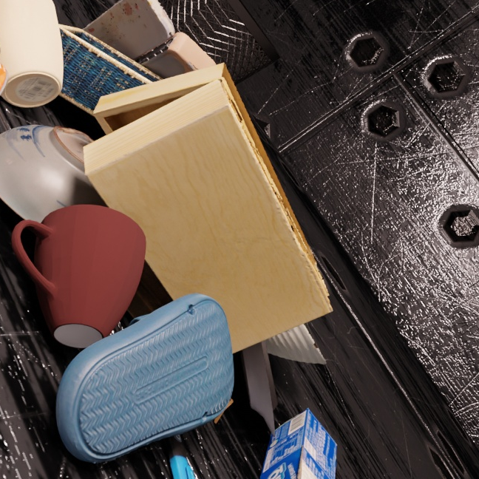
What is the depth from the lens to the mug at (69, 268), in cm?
50.7
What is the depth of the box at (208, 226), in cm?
61.1
